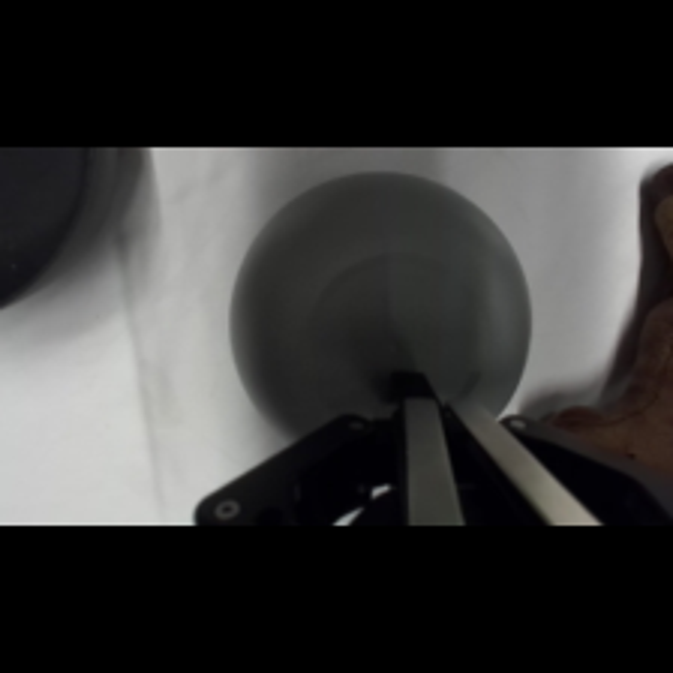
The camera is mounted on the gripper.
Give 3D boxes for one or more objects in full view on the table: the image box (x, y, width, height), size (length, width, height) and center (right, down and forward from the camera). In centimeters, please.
gray bowl: [231, 174, 301, 262]; [15.2, 12.1, 6.9]; [2.0, -2.1, 18.9] cm

